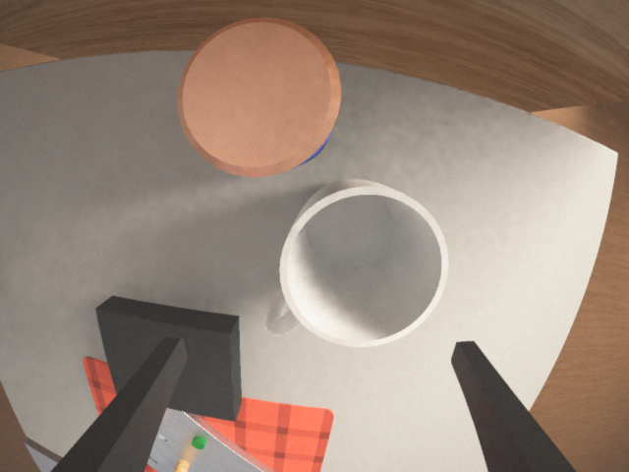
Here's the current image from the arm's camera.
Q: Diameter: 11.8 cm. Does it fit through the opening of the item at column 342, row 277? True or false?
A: False.
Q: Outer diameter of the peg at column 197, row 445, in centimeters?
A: 1.5
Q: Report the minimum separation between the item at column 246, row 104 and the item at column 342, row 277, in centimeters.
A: 1.8
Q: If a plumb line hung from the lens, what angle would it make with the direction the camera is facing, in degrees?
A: 14
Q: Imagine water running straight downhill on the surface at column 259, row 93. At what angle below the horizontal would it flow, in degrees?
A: 0
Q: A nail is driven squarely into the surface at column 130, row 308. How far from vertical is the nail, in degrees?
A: 90
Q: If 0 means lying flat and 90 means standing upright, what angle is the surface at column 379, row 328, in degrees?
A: 90
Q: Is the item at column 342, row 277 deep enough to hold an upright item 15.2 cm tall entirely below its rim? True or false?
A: False.
